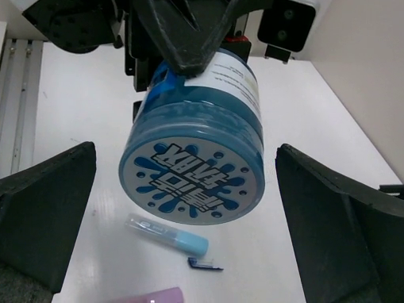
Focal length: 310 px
Prompt: What forward advance puts the fingertips level with the blue stick located at (x=170, y=233)?
Response: Around 6.3 centimetres.

Prompt: Where is the blue stick located at (x=170, y=233) left-right relative to the gripper fingers, and how far?
Response: Left 3.1 centimetres.

